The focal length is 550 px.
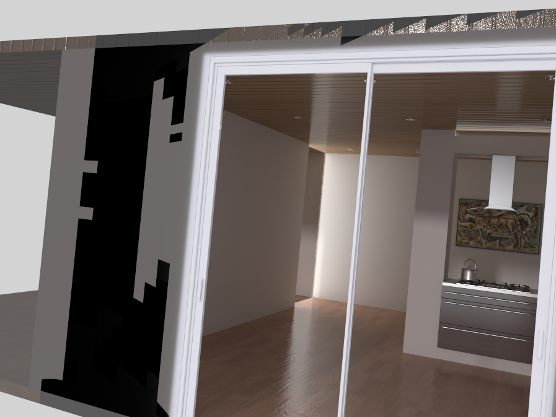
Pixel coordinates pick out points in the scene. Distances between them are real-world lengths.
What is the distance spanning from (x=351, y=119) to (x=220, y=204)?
1858mm

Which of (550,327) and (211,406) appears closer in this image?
(550,327)

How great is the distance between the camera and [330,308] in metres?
9.23

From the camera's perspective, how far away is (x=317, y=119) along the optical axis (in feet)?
21.8

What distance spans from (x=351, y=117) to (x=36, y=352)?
13.0 feet

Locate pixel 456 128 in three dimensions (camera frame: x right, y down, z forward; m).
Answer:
(2.08, -0.93, 6.35)

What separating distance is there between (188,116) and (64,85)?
1230mm

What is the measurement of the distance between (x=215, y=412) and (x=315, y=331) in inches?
130

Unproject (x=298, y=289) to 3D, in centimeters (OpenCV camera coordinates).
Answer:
(39, 151, 1037)

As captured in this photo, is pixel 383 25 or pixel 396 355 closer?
pixel 383 25

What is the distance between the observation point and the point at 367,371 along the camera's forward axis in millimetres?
5670

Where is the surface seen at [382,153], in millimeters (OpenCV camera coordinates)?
(1813, -955, 9461)

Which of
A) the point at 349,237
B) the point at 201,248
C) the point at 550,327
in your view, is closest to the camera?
the point at 550,327

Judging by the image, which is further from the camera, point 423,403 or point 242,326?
point 242,326

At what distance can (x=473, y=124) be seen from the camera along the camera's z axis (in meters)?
5.97

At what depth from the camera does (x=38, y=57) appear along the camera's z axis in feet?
15.7

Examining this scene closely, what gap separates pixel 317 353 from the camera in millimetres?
6215

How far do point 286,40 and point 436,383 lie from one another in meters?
3.71

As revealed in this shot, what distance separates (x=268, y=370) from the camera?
5.40 m

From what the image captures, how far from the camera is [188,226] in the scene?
3.85m

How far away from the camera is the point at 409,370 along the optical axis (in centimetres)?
585

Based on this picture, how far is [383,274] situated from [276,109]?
460 cm

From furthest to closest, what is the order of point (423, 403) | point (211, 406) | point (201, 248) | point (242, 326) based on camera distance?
point (242, 326) > point (423, 403) > point (211, 406) > point (201, 248)
